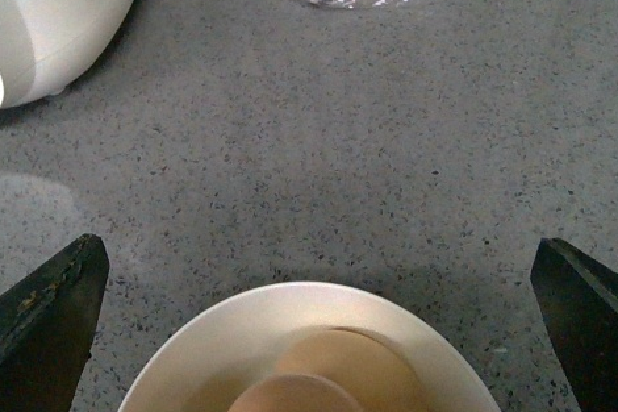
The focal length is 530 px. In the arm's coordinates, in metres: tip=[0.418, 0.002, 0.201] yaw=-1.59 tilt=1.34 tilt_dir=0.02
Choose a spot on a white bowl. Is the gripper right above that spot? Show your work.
White bowl: pixel (225, 350)
Where the gripper would land: (340, 401)
Gap right in the picture: about -0.037 m
Gap up in the picture: about 0.021 m
Picture right, in the arm's axes = (cos(yaw), sin(yaw)) = (cos(-1.59), sin(-1.59)) = (-0.019, -1.000)
Picture up, in the arm's axes = (-sin(yaw), cos(yaw)) = (1.000, -0.019)
Move = gap right * picture right + gap up * picture up = -0.037 * (-0.019, -1.000) + 0.021 * (1.000, -0.019) = (0.022, 0.037) m
New position = tip + move = (0.418, 0.002) + (0.022, 0.037) = (0.440, 0.039) m
Distance to move = sqrt(0.022^2 + 0.037^2) = 0.043 m
Lined up (within 0.02 m)? 0.043 >= 0.02, so no
